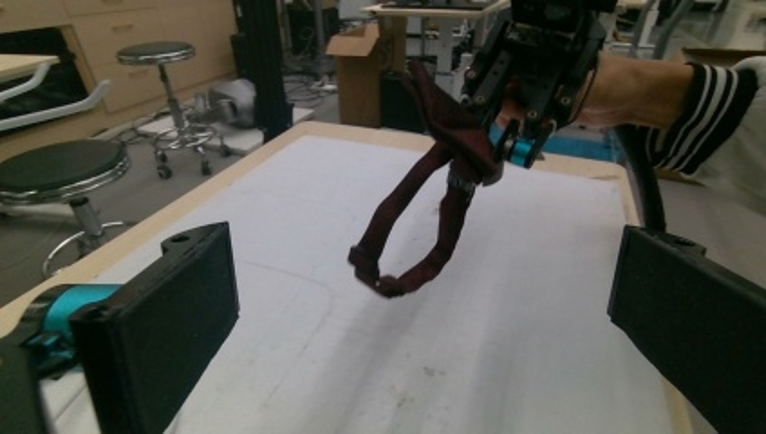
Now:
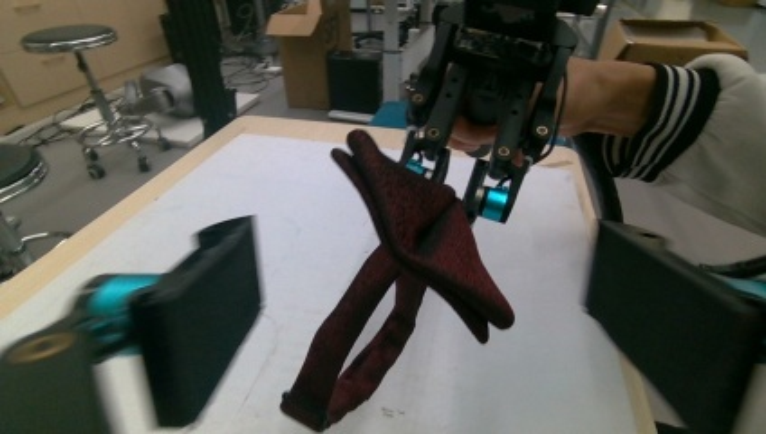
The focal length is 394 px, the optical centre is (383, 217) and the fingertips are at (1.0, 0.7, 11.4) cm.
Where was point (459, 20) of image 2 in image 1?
[510, 18]
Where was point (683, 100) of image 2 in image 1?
[720, 95]
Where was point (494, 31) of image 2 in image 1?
[536, 25]
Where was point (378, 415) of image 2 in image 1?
[421, 372]
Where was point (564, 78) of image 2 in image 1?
[595, 65]
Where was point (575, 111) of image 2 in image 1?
[607, 97]
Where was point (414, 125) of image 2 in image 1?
[466, 94]
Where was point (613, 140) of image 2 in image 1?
[656, 134]
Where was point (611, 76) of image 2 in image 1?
[647, 71]
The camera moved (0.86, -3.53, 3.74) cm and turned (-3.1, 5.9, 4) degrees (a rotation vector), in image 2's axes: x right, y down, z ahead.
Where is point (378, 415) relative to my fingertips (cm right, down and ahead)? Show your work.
Same point in image 1: (421, 372)
Lens distortion: small
Corrected for the turn = (421, 372) rotated by (3.1, -5.9, -4) degrees = (390, 346)
Shift in y = 346 − 415 = -69 px
Pixels from centre = 346 − 217 = 129 px
Depth = (focal length × move down − pixels from centre × move ahead) ÷ shift = (394 × (-3.53) − 129 × 3.74) ÷ (-69) = (-1390.82 − 482.46) ÷ (-69) = -1873.28 ÷ (-69) = 27.1 cm
Right of the camera = (x − centre x) × depth ÷ focal length = (378 − 383) × 27.1 ÷ 394 = -0.3 cm
Down from the camera = (y − centre y) × depth ÷ focal length = (415 − 217) × 27.1 ÷ 394 = 13.6 cm
Offset = (right, down, depth) − fingertips = (-0.3, 13.6, 27.1) − (1.0, 0.7, 11.4) = (-1.3, 12.9, 15.7) cm
Between the fingers? no
